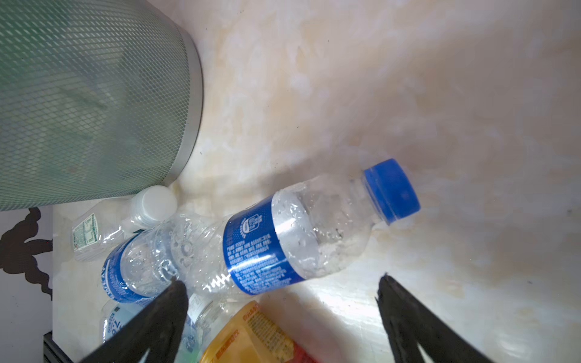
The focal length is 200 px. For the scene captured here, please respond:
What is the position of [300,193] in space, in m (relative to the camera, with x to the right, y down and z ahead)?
(0.010, 0.011, 0.116)

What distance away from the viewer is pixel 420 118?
12.7 centimetres

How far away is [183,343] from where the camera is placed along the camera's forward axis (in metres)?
0.195

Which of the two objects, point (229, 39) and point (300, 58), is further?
point (229, 39)

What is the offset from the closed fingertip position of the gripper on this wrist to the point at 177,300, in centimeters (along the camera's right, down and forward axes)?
(-4.4, 0.1, -0.6)

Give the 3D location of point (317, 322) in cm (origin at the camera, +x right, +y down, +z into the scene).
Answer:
(2.8, 10.9, 15.9)

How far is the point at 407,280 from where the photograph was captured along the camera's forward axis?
0.129 m

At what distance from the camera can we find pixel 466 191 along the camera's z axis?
0.116 meters

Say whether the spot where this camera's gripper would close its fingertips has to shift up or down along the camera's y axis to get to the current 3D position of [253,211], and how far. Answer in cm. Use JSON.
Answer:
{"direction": "up", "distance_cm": 2.7}

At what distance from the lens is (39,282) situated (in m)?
0.517

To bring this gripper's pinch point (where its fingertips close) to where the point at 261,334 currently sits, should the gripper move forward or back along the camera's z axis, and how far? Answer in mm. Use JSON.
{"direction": "forward", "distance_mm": 50}

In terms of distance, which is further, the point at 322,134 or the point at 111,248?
the point at 111,248

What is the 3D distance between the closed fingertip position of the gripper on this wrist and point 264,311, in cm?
11.2

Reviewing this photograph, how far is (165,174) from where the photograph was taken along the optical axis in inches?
9.12

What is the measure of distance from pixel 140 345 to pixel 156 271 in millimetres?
118

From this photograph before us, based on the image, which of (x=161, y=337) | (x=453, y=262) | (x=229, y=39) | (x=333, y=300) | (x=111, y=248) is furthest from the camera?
(x=111, y=248)

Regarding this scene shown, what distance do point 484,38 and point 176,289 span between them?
7.77 inches

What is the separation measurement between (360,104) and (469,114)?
6.0 centimetres

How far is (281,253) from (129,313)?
0.205 m

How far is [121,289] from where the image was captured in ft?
0.621

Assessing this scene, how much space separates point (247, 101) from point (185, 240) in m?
0.127

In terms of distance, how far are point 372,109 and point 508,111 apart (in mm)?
67

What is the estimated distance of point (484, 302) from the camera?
11.1 centimetres

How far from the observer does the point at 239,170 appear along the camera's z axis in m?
0.199

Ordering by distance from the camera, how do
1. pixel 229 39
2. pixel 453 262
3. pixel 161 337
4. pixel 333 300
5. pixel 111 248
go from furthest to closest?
pixel 111 248 → pixel 229 39 → pixel 333 300 → pixel 453 262 → pixel 161 337

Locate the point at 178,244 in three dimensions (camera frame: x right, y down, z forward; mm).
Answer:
(-83, 55, 165)
